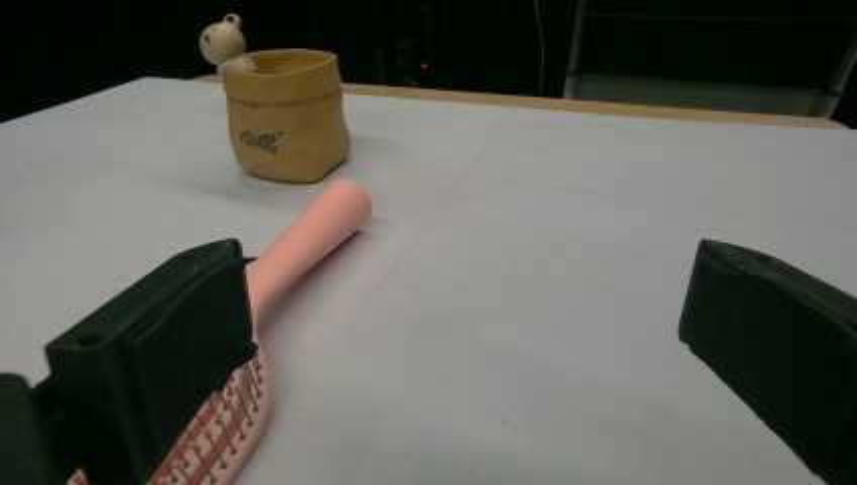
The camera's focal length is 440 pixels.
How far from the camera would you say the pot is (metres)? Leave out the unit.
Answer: 0.279
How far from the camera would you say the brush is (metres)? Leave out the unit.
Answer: 0.205
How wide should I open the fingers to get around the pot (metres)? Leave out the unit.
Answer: 0.077
